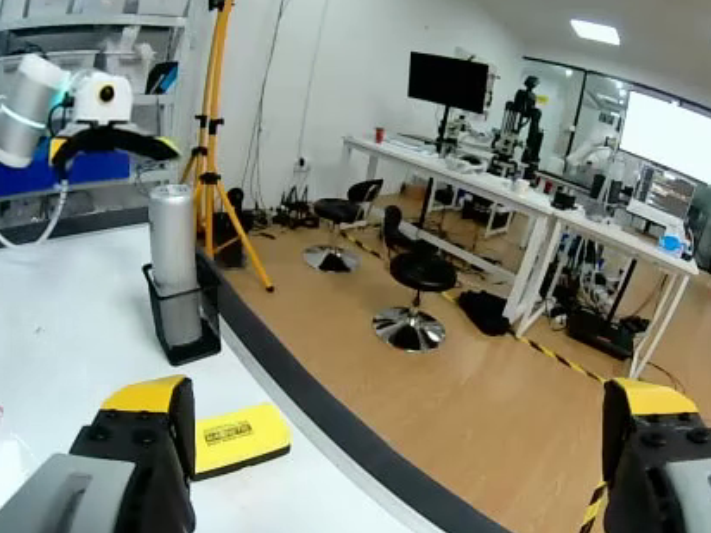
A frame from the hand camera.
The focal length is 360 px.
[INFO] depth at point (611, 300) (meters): 2.1
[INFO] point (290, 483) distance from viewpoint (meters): 0.3
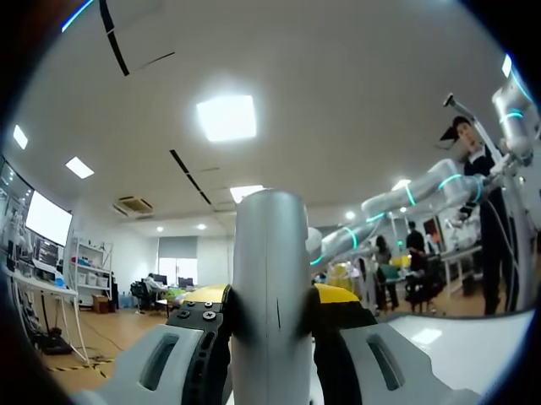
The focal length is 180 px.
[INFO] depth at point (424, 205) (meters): 4.1
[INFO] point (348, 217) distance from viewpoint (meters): 4.9
